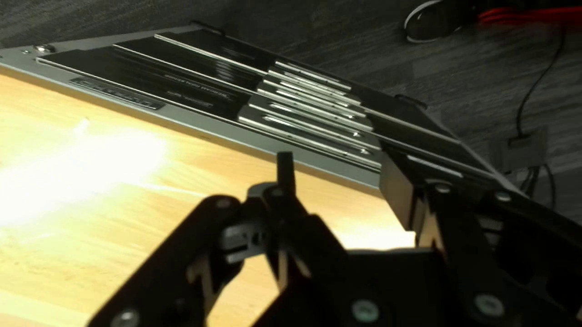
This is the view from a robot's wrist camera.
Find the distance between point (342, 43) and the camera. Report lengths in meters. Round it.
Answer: Approximately 1.13 m
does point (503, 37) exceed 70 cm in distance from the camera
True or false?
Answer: True
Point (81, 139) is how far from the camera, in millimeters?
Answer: Approximately 352 mm
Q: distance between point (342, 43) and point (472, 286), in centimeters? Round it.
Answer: Approximately 115 cm
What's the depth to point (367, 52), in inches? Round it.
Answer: Approximately 44 in
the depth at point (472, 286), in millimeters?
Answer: Approximately 73 mm
